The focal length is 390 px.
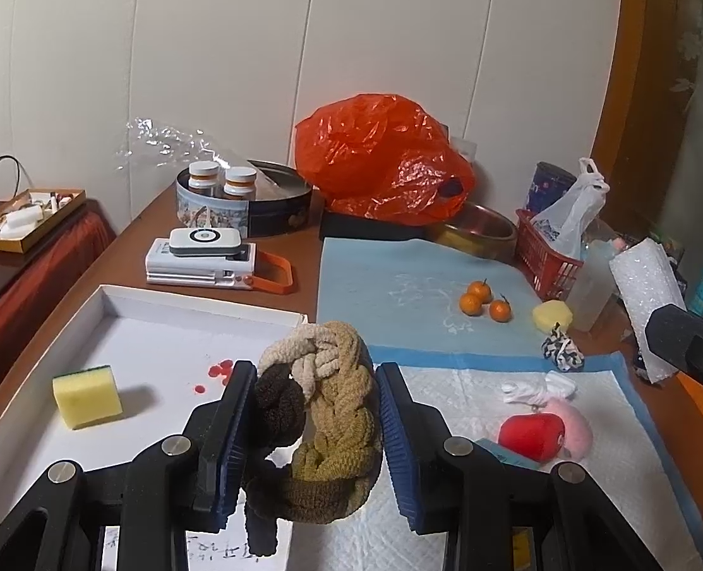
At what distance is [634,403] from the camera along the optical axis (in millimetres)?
434

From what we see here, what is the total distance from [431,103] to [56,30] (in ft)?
3.029

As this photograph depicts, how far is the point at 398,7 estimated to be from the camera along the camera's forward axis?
67.0cm

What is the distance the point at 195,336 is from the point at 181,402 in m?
0.096

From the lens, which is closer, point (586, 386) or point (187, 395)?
point (187, 395)

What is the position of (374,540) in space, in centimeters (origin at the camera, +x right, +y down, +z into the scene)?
(2.3, 19.9, 25.7)

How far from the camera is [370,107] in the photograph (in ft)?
2.066

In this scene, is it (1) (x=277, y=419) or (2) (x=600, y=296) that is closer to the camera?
(1) (x=277, y=419)

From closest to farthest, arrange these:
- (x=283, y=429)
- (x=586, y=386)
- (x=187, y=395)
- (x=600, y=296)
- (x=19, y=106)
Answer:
(x=283, y=429) < (x=187, y=395) < (x=586, y=386) < (x=600, y=296) < (x=19, y=106)

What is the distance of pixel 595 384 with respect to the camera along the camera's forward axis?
0.464 metres

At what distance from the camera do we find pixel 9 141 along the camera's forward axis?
690mm

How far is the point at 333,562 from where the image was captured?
0.236 m

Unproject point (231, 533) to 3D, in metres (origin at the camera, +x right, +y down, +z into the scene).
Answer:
(-0.084, 0.185, 0.236)

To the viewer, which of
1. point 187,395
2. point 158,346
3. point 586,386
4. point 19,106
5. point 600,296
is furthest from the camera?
point 19,106

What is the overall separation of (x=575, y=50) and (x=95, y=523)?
111.1cm

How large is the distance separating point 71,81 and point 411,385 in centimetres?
96.9

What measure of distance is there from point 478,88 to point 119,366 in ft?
2.860

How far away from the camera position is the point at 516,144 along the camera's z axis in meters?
0.855

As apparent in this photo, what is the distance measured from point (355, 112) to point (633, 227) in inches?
32.62

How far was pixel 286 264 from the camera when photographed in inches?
22.06

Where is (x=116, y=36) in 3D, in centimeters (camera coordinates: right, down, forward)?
(-51.2, -56.5, 62.1)

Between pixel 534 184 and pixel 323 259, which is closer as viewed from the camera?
pixel 323 259

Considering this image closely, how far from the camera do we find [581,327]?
572mm
